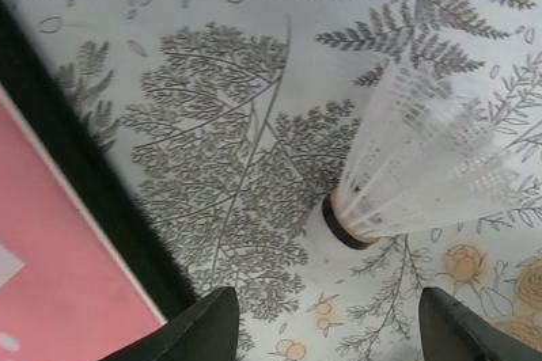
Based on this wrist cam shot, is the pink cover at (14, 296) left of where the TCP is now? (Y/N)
Y
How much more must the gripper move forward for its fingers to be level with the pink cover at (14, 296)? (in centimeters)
Around 4.6 centimeters to go.
